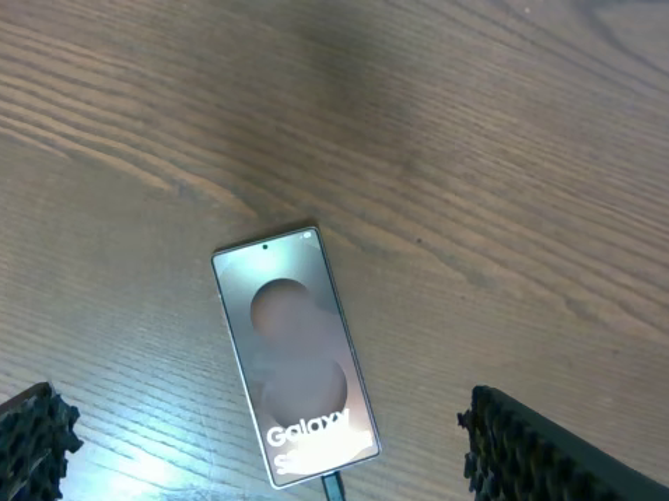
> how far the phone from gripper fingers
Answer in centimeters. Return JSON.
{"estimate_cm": 21.9}
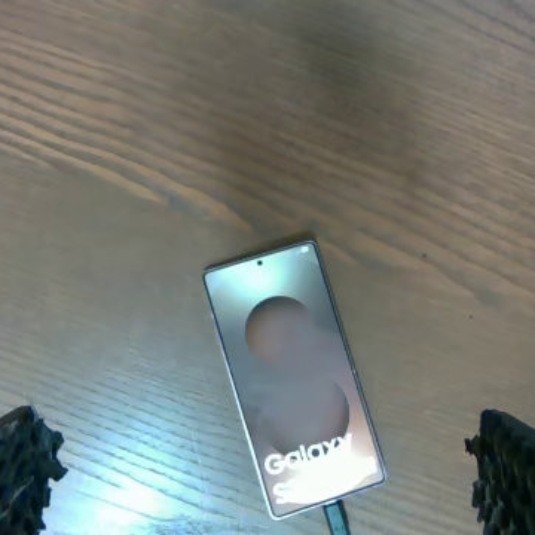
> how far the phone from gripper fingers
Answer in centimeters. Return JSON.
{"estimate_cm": 21.9}
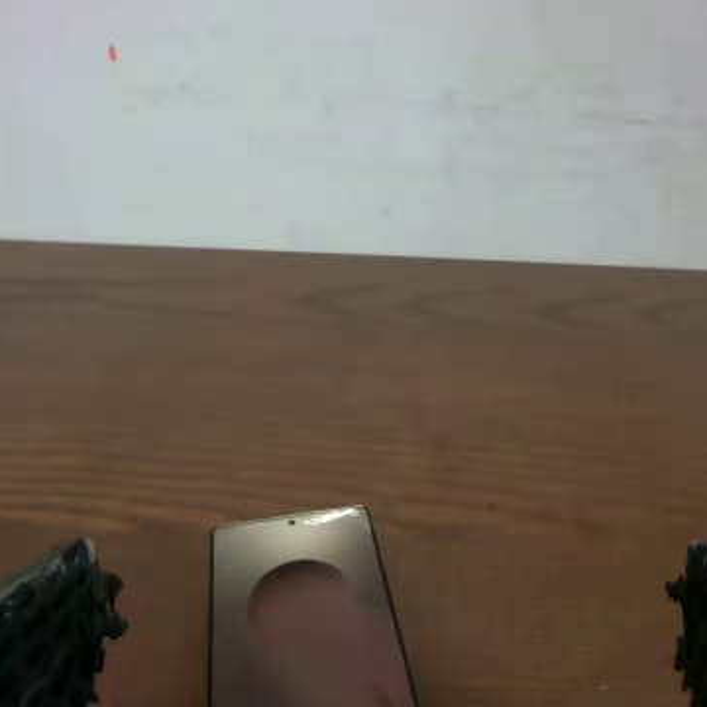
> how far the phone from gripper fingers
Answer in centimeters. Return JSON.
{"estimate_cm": 19.0}
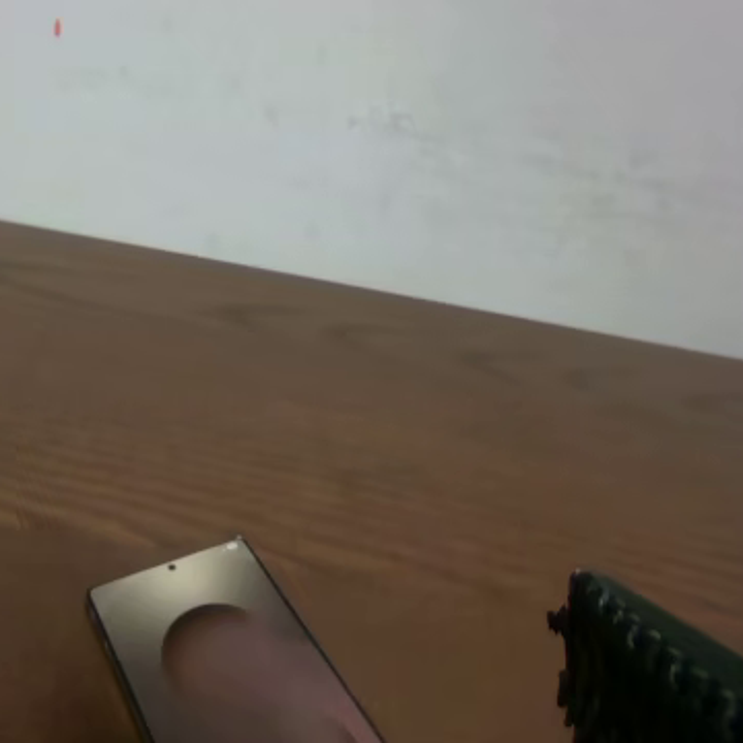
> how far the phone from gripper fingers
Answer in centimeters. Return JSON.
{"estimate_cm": 18.4}
